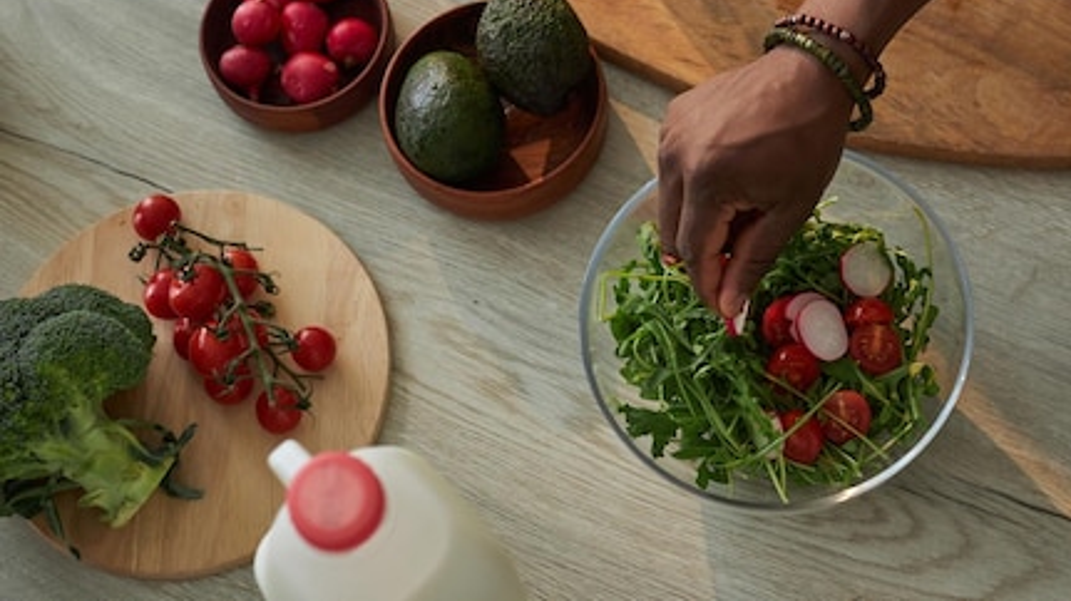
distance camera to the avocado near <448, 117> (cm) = 152
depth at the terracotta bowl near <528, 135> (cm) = 159
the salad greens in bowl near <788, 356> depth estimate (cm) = 146
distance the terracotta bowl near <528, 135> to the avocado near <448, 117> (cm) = 9
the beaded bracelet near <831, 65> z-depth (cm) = 145
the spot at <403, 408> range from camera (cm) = 152
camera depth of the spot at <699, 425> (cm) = 145
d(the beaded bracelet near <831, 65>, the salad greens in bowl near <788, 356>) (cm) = 18
